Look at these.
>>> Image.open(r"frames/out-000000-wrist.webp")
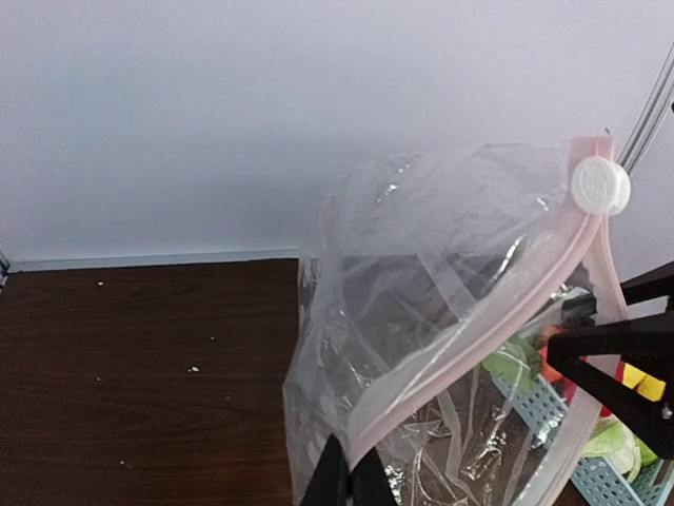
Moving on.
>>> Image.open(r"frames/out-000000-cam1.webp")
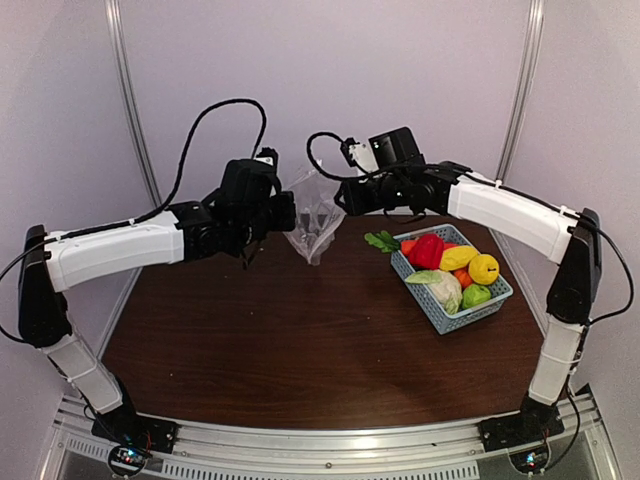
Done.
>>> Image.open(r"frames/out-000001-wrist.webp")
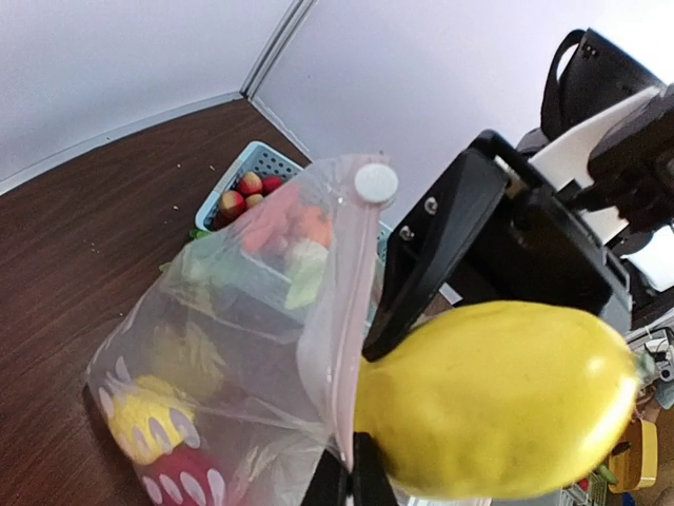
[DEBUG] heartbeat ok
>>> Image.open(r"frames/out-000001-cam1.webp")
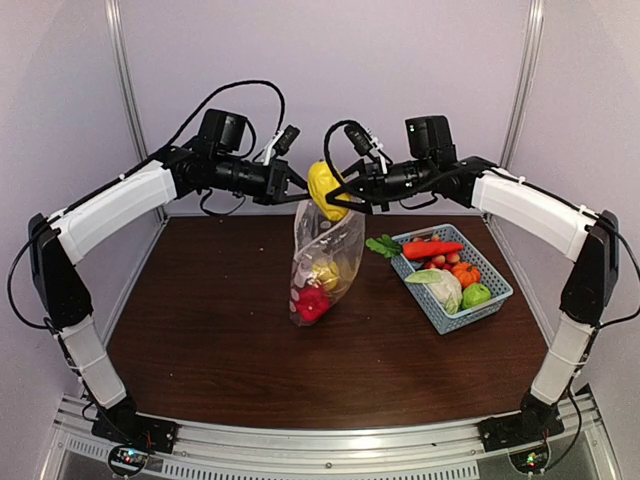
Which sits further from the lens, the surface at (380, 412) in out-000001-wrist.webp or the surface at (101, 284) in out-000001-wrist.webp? The surface at (101, 284) in out-000001-wrist.webp is farther.
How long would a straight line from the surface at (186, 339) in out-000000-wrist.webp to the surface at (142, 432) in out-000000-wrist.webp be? I'd say 0.131 meters.
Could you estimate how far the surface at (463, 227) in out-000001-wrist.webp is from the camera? Roughly 0.110 meters from the viewpoint.
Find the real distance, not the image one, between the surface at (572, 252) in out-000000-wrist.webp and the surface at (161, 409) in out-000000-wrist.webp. Somewhere around 0.406 meters.
